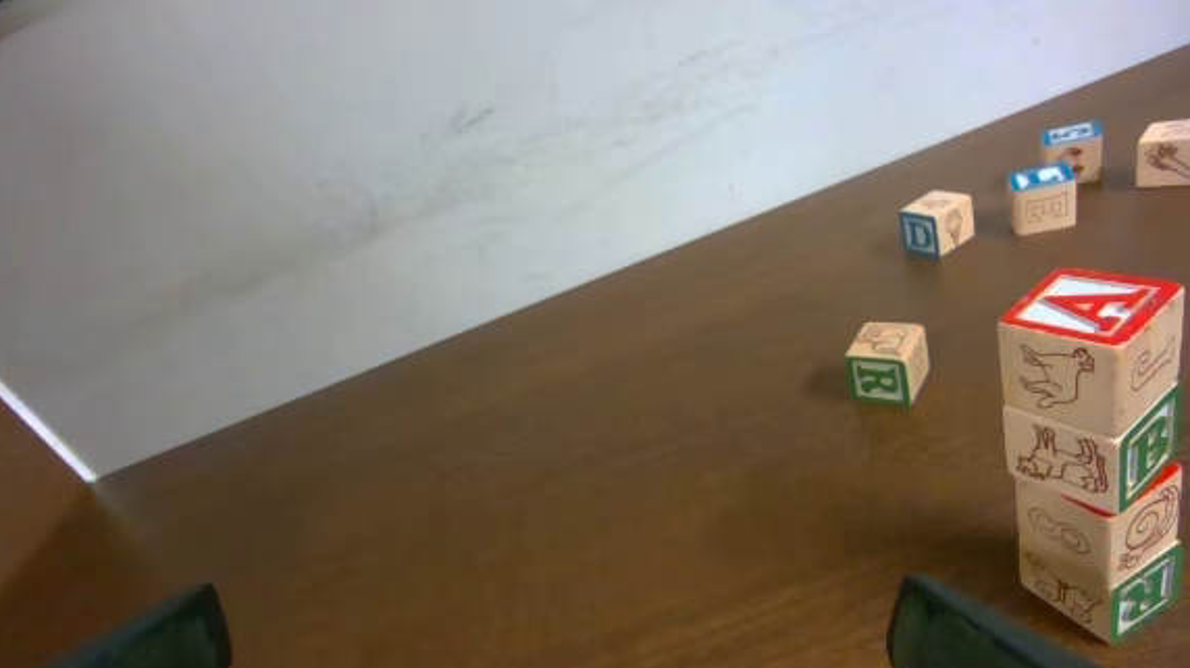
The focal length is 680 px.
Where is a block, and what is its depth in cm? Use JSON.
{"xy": [1091, 329], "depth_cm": 17.0}
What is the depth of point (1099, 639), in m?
0.219
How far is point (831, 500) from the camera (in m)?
0.307
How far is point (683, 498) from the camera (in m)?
0.344
